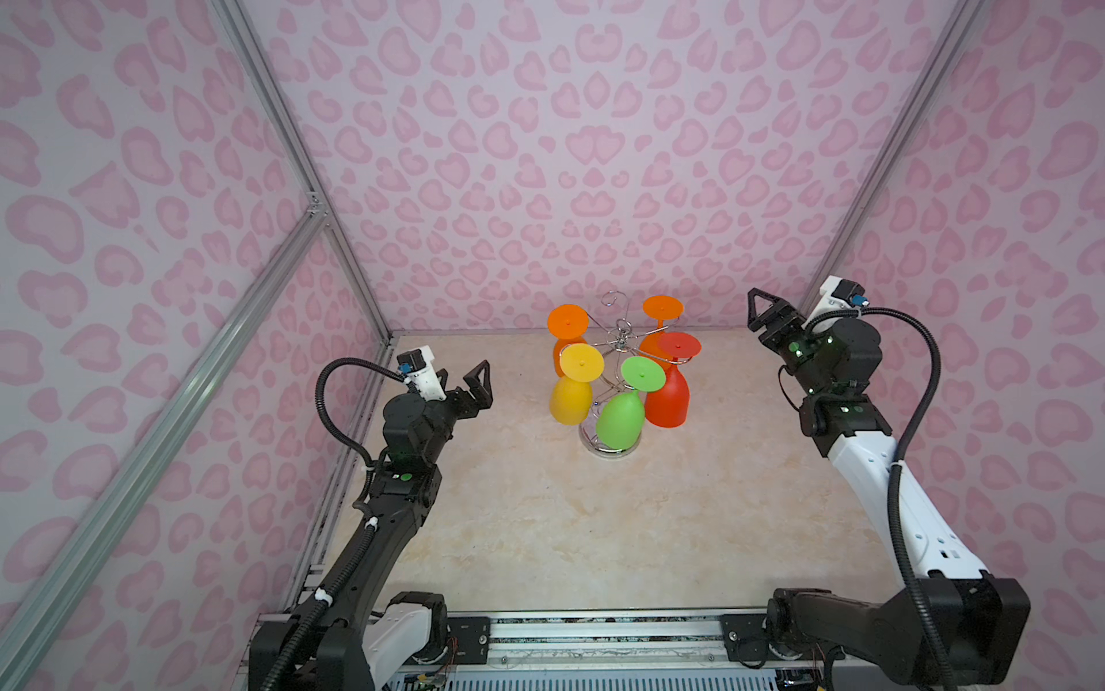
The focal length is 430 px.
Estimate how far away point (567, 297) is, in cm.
117.5
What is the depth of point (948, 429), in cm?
78.8
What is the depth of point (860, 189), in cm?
94.6
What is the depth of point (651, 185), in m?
0.945
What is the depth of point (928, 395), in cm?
56.7
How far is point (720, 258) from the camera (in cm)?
108.8
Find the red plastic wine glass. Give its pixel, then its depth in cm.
(671, 404), 81.5 cm
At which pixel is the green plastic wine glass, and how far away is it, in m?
(642, 376), 0.701 m
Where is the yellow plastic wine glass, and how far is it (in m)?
(572, 390), 0.797 m
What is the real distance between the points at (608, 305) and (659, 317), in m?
0.101
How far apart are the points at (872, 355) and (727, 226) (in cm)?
58.5
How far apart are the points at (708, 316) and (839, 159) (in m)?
0.467
